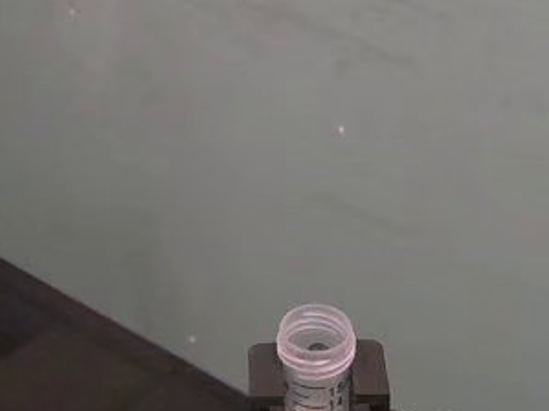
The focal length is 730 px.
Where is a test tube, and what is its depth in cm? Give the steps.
Pixel: (316, 338)
Opposite edges: (285, 408), (347, 408)
Size in pixels = 347 − 285 = 62 px
Actual size ≈ 1.3 cm
Distance = focal length × actual size / size in pixels = 730 × 1.3 / 62 = 15.3 cm
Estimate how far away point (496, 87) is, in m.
0.69
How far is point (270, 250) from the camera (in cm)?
85.5
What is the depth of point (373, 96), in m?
0.75
